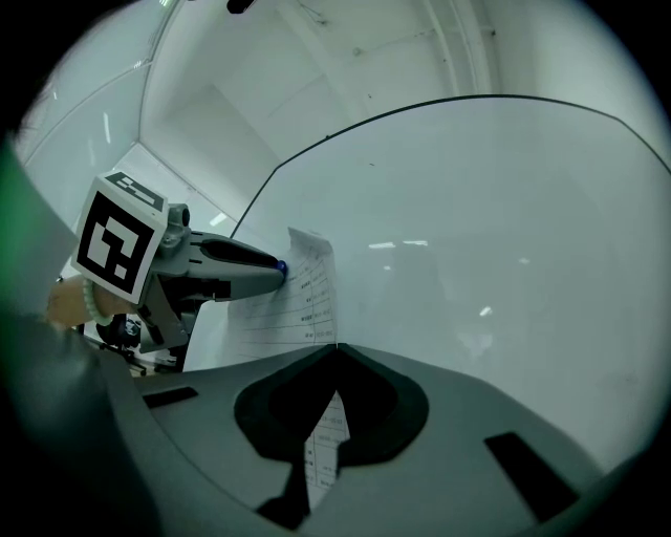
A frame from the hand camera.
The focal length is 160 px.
In terms of distance to the camera, which is greater: point (238, 327) or point (474, 287)? point (238, 327)
From point (215, 159), how far is point (423, 211) in cm? Number only. 302.9
So how far away from us is point (215, 159) in this picture in cm? Number only. 180.2
Is point (283, 288) farther from the camera than point (423, 211)? True or false? True.
depth of point (193, 224)
Report lengths in cm. Number only. 187.6
Estimate the distance that separates point (283, 288) and point (193, 224). Report lengths in cm. Number only. 280.7
